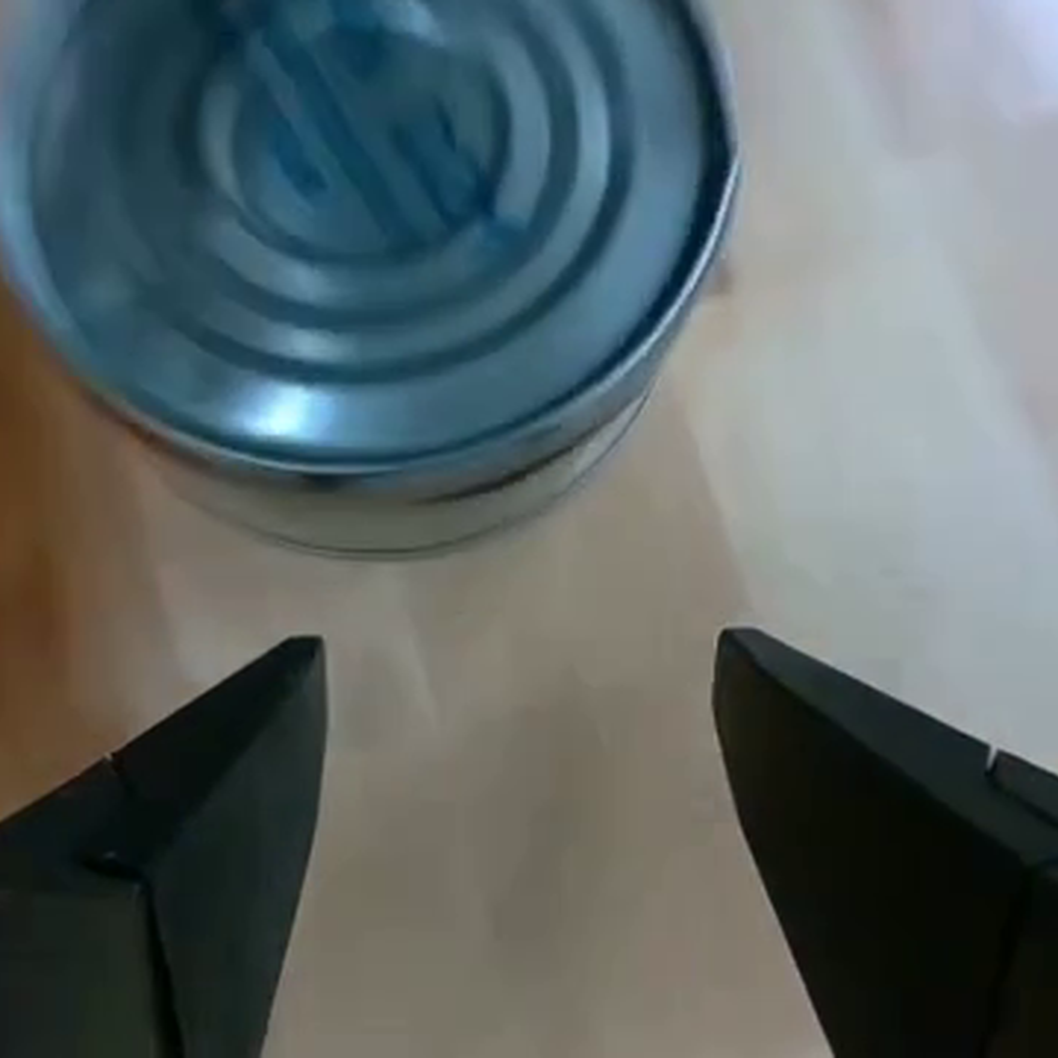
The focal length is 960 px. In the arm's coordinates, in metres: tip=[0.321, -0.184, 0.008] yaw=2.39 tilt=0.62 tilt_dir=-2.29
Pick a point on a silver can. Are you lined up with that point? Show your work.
Silver can: pixel (360, 207)
Where the gripper would land if lowered vertically: (535, 703)
Offset right in the picture ≈ -0.021 m
Offset up in the picture ≈ 0.054 m
Picture right, in the arm's axes = (cos(yaw), sin(yaw)) = (cos(2.39), sin(2.39)) = (-0.731, 0.683)
Picture up, in the arm's axes = (-sin(yaw), cos(yaw)) = (-0.683, -0.731)
Move = offset right · picture right + offset up · picture up = -0.021 · (-0.731, 0.683) + 0.054 · (-0.683, -0.731) = (-0.022, -0.054) m
Target = tip + move = (0.321, -0.184) + (-0.022, -0.054) = (0.299, -0.238) m
Distance to move = √((-0.022)² + (-0.054)²) = 0.058 m
Lined up (within 0.02 m)? 0.058 ≥ 0.02, so no
